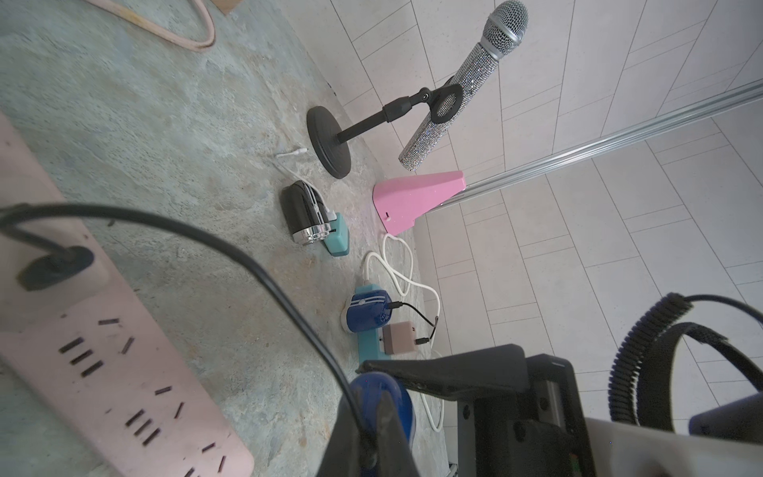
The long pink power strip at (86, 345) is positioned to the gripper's left.
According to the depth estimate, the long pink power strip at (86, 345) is 13.0 cm from the camera.
